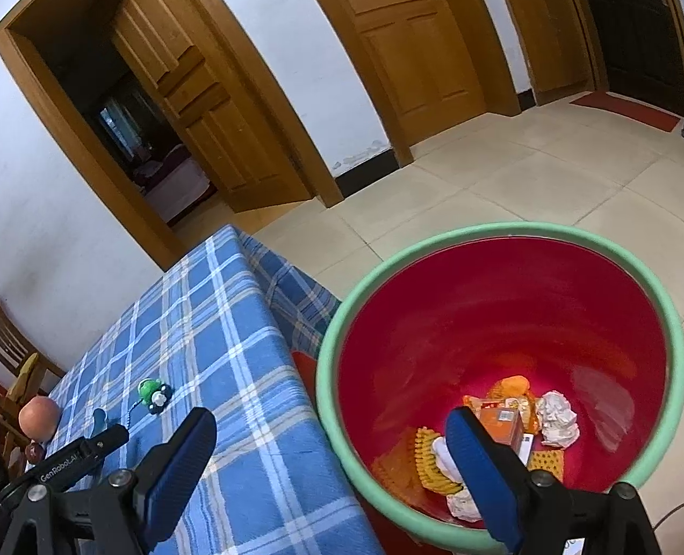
Question: Tell me the distance from the viewpoint to the point at (518,361). [m] Number only.
Answer: 0.35

Question: How far is the point at (211,475) away from the point at (518,361) (m)? Number only.
Answer: 0.35

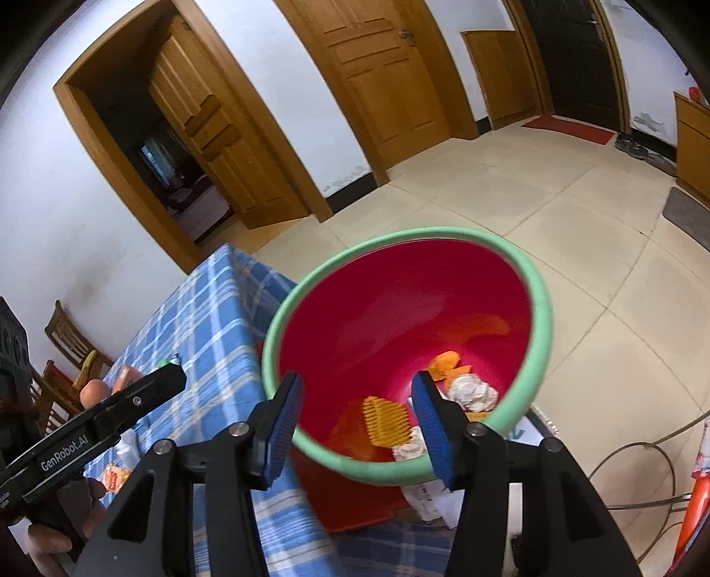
Question: Tell me the distance from the viewpoint to the point at (182,134). [m] Number only.
Answer: 1.52

Question: How far is the point at (164,242) away from the point at (160,132) (m)? Number only.
Answer: 2.84

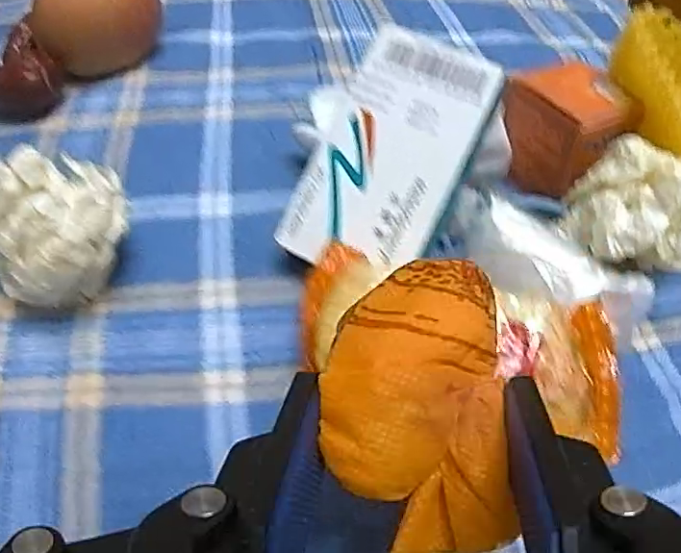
Question: Tell me the distance from the viewpoint to the point at (491,439). [m] Number only.
Answer: 0.10

Question: How far is the point at (99,333) away from the point at (491,439) (m)? Number only.
Answer: 0.14

